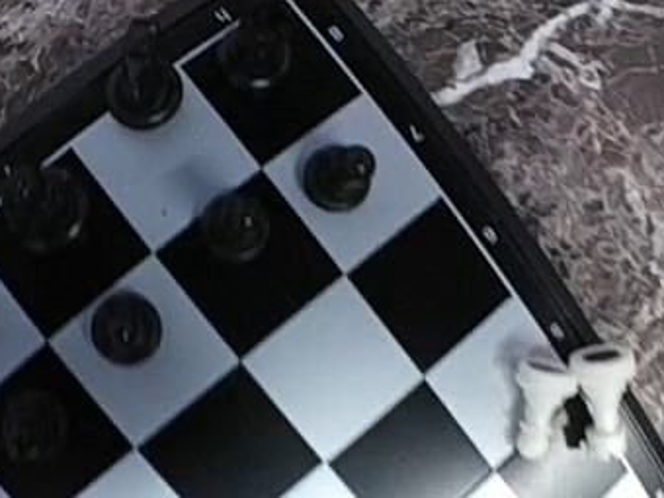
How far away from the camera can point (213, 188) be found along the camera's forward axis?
0.499 ft

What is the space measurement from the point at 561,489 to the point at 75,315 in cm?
13.2

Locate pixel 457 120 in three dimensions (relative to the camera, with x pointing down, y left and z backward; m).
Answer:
(-0.037, -0.035, -0.185)

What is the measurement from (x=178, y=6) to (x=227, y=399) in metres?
0.094

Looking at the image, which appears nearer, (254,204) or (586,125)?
(254,204)

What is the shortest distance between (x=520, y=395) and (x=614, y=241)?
6.3cm

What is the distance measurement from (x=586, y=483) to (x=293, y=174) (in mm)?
114

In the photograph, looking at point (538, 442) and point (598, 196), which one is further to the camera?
point (598, 196)

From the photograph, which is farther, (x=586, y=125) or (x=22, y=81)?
(x=586, y=125)

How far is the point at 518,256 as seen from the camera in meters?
0.170

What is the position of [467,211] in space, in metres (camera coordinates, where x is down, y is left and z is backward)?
(-0.010, -0.034, -0.166)

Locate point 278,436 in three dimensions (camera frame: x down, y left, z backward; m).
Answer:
(0.043, 0.012, -0.151)

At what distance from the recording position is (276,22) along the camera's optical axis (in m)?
0.158

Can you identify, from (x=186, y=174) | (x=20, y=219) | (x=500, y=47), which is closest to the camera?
(x=20, y=219)

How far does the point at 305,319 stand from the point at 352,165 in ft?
0.121

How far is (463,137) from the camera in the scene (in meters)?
0.185

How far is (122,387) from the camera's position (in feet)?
0.471

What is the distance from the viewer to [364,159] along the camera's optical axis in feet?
0.485

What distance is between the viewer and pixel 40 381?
0.139m

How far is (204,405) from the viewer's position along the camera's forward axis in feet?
0.484

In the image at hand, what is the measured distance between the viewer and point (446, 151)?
0.166 meters

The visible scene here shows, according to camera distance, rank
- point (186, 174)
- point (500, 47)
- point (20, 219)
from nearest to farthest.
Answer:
point (20, 219) → point (186, 174) → point (500, 47)
